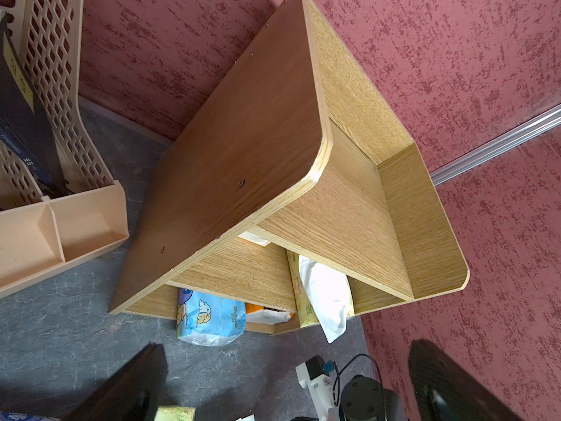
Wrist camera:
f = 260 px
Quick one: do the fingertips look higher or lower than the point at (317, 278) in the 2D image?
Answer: lower
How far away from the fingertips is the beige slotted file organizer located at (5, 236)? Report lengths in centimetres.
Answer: 39.3
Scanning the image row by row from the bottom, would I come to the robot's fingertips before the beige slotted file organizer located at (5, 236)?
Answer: yes
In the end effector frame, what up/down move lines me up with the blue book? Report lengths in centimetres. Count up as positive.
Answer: 4.8
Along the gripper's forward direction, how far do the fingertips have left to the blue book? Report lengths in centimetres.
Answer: 22.1
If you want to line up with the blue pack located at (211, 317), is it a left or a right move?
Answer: left
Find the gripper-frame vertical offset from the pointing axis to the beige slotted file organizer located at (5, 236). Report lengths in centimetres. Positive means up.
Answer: -7.5
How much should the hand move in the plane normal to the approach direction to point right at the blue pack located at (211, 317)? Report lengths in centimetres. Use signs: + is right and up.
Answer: [-12.5, -24.8]
